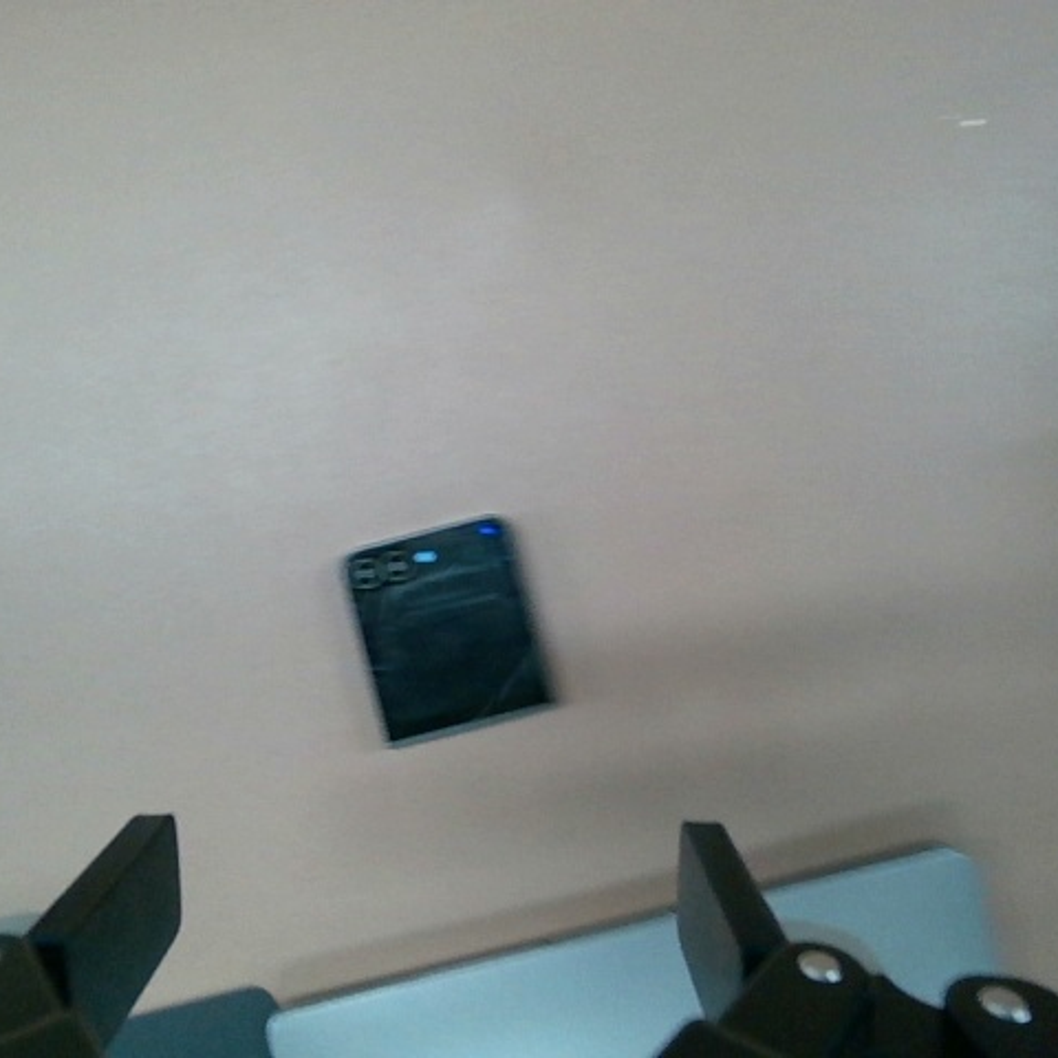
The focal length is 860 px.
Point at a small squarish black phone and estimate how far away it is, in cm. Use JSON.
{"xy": [450, 627], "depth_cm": 35.6}
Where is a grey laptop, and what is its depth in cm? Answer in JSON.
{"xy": [666, 990], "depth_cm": 35.3}
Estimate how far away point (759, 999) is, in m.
0.10
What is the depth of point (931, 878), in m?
0.35
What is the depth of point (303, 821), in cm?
36.4
